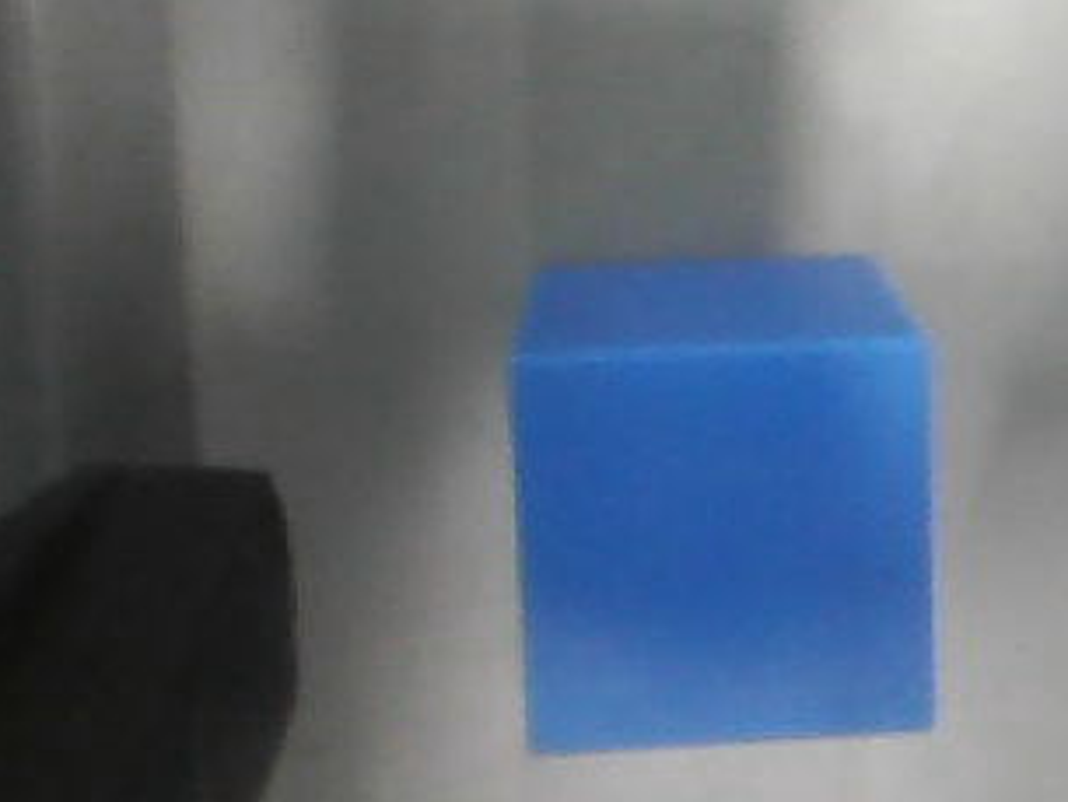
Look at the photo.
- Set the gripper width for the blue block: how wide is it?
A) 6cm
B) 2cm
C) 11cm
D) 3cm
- D)
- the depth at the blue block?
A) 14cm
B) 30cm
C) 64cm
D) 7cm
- A)
